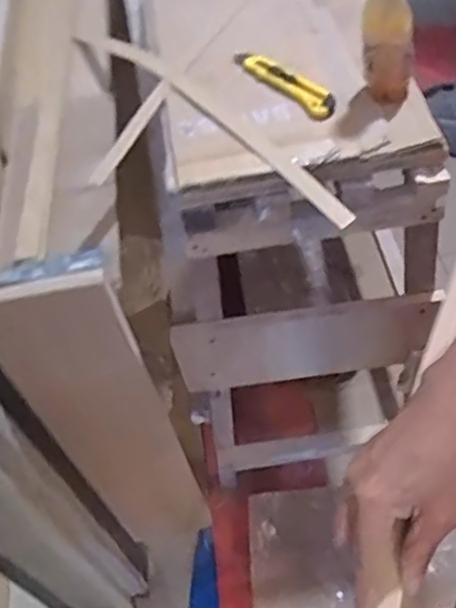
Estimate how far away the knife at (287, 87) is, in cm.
82.9
